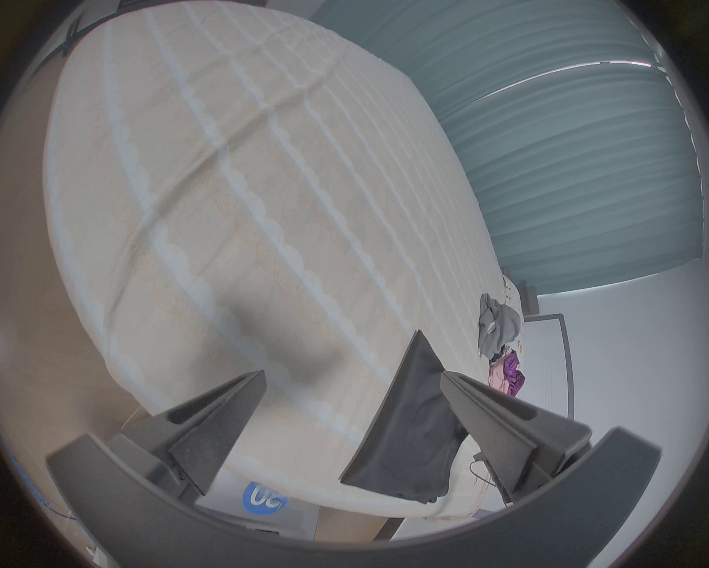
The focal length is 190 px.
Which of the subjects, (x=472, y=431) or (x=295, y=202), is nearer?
(x=472, y=431)

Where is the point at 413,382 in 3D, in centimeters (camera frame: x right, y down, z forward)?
(7.9, 13.0, 23.1)

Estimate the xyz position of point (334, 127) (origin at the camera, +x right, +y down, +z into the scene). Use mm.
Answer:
(-27, -225, 227)

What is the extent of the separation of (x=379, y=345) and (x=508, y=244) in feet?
5.605

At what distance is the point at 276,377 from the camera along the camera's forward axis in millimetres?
135

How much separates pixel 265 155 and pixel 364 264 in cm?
15.6

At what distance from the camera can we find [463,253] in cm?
51.6

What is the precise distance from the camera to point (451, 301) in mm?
387

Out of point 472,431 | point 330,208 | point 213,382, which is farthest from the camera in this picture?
point 330,208

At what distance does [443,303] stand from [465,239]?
1.101ft

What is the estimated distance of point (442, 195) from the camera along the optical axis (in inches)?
19.05

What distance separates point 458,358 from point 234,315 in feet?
1.419

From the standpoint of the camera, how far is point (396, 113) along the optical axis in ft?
1.311

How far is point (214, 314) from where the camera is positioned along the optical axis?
11.4 cm

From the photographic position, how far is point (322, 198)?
0.196 metres

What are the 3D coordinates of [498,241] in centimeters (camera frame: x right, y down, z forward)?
(120.7, -36.0, 134.4)

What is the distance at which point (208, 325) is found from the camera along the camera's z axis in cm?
11.0

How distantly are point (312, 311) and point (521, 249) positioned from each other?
1.822 meters

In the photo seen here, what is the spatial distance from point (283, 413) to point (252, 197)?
181mm

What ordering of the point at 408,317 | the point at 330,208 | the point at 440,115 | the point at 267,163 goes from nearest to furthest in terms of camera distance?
the point at 267,163 < the point at 330,208 < the point at 408,317 < the point at 440,115

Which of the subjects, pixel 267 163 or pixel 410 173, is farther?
pixel 410 173

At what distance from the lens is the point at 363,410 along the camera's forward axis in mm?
187

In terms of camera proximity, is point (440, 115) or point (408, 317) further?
point (440, 115)
